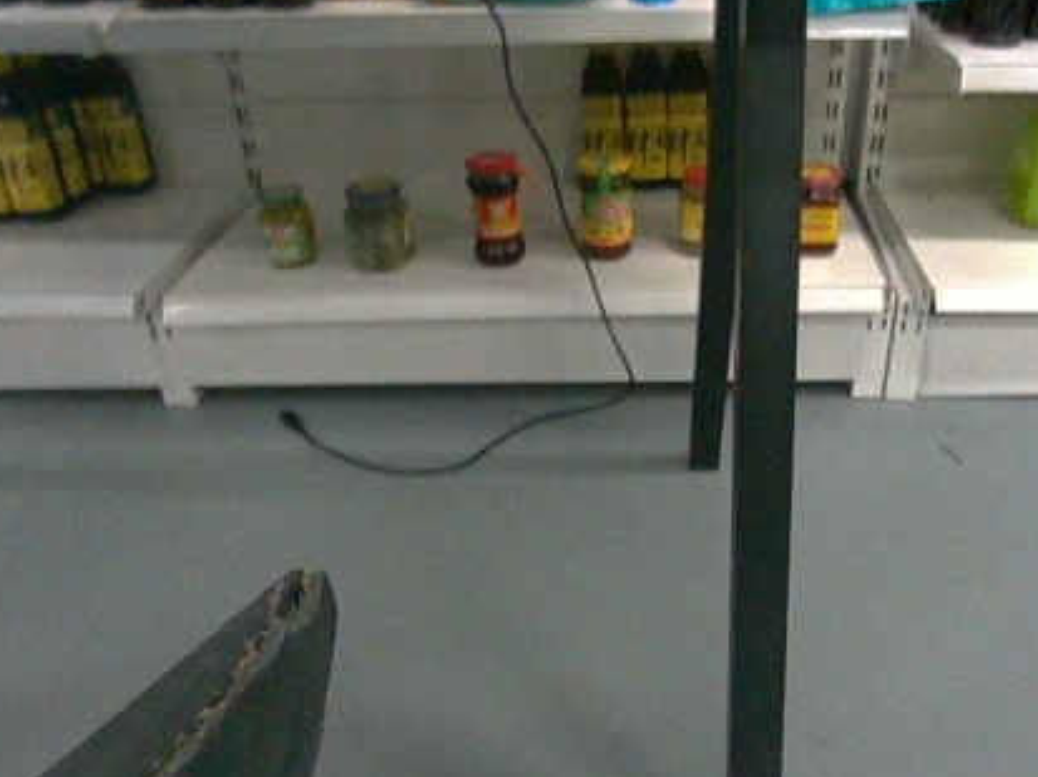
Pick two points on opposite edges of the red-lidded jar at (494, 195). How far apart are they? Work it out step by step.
Physical size ≈ 14.4 cm
Endpoints: (493, 151), (497, 265)
Apparent size = √((497 − 493)² + (265 − 151)²) = 114 px
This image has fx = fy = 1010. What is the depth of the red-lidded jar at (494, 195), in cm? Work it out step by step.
Depth = focal length × physical size / apparent size = 1010 × 14.4 / 114 = 127.6 cm
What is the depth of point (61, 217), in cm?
145.6
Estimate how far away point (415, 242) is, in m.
1.38
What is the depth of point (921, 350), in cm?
131.4
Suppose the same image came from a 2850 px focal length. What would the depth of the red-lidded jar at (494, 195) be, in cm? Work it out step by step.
Depth = focal length × physical size / apparent size = 2850 × 14.4 / 114 = 360.0 cm
